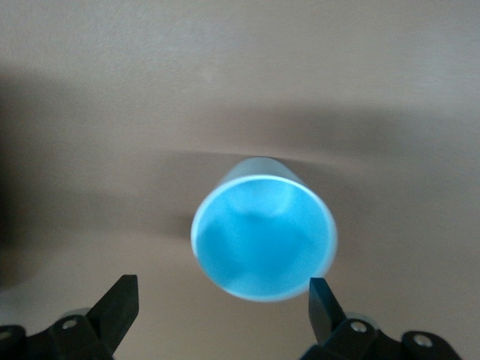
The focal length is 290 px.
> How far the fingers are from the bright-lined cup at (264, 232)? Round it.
Roughly 7 cm.
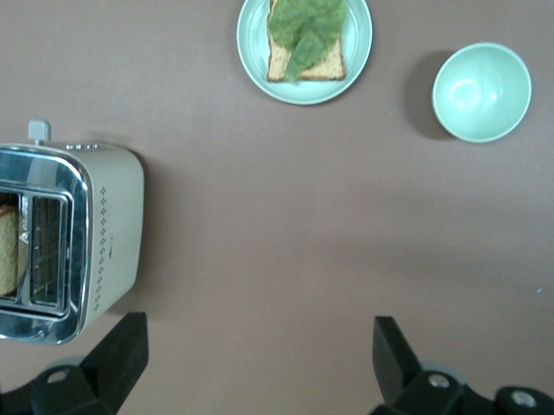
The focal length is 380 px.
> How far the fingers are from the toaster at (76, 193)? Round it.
Roughly 38 cm.
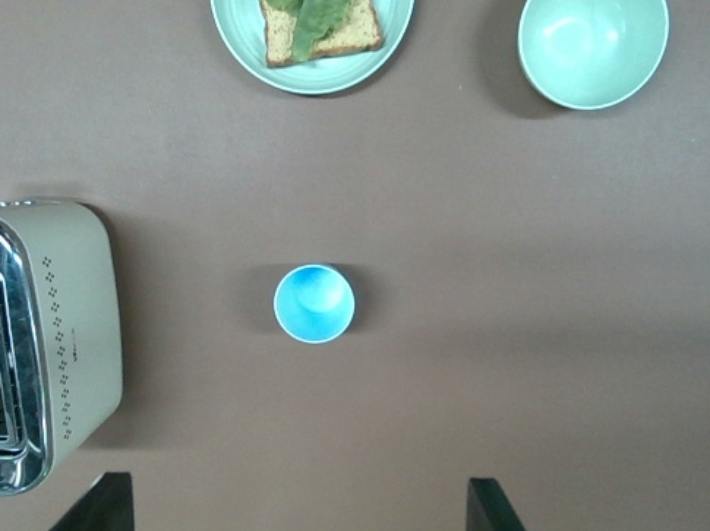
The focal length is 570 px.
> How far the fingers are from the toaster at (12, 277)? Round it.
Roughly 39 cm.
